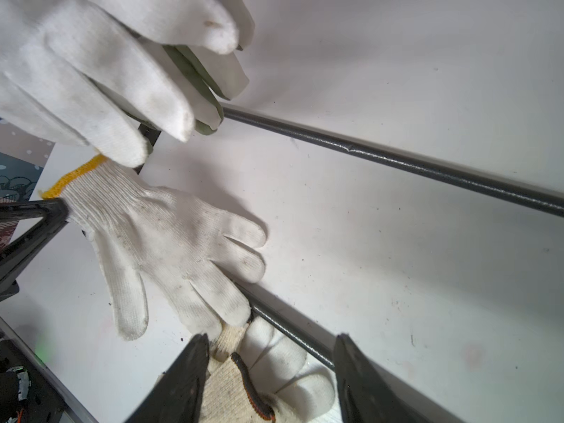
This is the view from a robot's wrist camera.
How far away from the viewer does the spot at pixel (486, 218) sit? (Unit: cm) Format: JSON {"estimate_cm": 21.7}
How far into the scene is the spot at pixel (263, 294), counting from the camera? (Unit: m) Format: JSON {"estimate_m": 0.263}
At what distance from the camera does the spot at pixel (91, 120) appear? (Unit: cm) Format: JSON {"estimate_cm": 11.5}
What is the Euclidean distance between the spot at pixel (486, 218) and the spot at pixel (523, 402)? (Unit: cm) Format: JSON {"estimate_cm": 12.8}
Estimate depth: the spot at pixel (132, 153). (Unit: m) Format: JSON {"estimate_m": 0.127}
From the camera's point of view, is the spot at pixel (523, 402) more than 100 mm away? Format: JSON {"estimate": true}
